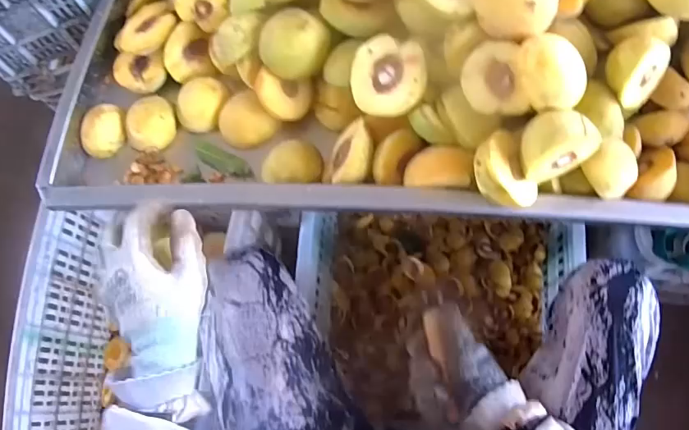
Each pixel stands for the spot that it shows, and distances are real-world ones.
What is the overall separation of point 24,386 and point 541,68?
2.547 feet

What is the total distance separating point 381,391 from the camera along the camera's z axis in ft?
2.27

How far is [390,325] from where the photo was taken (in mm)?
698

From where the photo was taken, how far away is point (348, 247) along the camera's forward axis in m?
0.74

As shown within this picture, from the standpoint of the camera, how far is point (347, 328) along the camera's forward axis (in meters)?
0.72

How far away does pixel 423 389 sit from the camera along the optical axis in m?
0.43

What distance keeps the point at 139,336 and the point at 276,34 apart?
11.24 inches

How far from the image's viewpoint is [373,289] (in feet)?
2.36

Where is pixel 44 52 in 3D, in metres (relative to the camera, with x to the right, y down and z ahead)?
(-0.496, -0.271, 0.689)

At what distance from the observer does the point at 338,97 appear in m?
0.48

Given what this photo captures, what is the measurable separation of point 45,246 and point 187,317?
481 millimetres

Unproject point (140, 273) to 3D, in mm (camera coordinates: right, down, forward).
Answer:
(-151, 40, 348)

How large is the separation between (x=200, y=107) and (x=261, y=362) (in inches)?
10.63

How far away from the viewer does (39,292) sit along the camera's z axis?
26.44 inches

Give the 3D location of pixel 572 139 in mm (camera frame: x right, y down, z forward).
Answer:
(166, -59, 343)

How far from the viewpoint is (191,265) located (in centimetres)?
36.6
